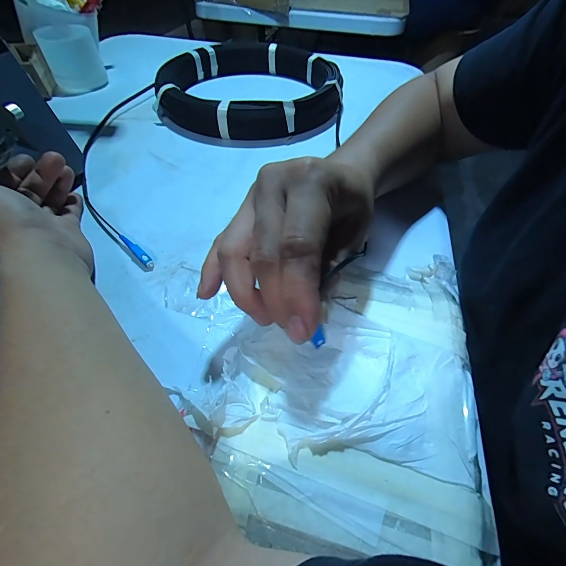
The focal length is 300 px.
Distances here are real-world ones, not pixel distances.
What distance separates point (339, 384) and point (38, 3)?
2.320 ft

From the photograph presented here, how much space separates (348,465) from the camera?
0.15 meters

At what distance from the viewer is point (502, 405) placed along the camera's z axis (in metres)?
0.18

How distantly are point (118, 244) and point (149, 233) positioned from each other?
31mm

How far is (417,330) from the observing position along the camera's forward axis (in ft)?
0.66

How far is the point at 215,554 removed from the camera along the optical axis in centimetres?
11.3

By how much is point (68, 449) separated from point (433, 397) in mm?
179

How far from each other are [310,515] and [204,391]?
93 mm

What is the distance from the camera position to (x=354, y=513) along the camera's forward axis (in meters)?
0.14

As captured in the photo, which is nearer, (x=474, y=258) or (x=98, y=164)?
(x=474, y=258)

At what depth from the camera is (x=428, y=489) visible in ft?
0.48

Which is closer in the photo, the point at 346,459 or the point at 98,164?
the point at 346,459

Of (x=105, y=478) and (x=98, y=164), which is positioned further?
(x=98, y=164)

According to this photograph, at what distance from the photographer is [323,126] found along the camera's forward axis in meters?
0.46

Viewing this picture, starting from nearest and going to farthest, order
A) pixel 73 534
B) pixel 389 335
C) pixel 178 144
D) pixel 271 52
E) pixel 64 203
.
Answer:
1. pixel 73 534
2. pixel 389 335
3. pixel 64 203
4. pixel 178 144
5. pixel 271 52

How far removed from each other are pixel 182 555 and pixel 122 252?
0.25 metres

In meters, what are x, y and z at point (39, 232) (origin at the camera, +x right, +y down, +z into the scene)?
(-0.175, -0.036, 0.215)

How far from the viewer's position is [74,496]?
10.5 cm

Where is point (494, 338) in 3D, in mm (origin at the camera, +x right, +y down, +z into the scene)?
(142, 37, 201)

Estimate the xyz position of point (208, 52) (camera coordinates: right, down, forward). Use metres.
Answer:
(-0.131, -0.406, 0.528)

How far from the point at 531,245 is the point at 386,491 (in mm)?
171

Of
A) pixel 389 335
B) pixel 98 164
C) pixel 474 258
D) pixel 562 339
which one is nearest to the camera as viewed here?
pixel 562 339

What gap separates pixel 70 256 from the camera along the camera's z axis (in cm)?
23.0
